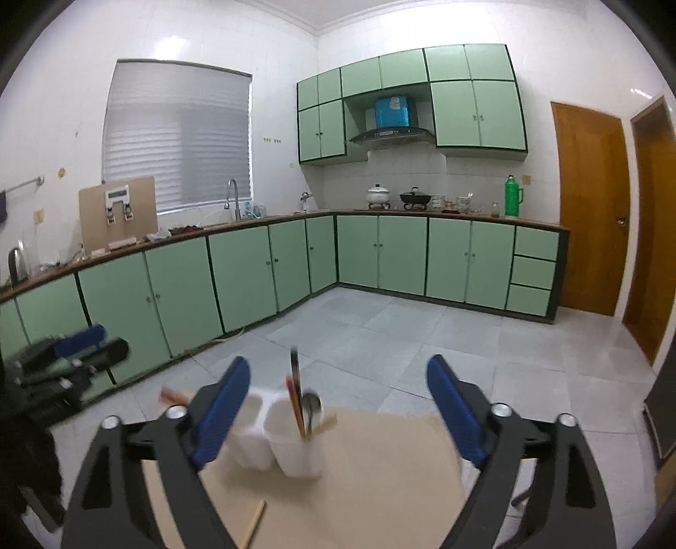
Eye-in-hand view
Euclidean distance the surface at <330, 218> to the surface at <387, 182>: 79 cm
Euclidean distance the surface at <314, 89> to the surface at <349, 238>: 178 cm
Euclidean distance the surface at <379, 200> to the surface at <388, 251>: 53 cm
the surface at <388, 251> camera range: 230 cm
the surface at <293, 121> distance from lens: 247 cm
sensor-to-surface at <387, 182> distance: 262 cm
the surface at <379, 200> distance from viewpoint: 241 cm
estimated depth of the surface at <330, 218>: 247 cm
